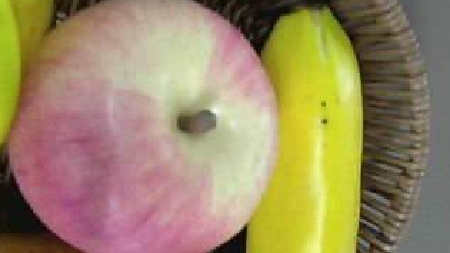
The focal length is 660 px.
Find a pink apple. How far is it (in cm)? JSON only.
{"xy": [143, 139], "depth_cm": 17.1}
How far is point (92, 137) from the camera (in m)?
0.171
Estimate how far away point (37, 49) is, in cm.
18.3
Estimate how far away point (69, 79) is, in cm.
17.3
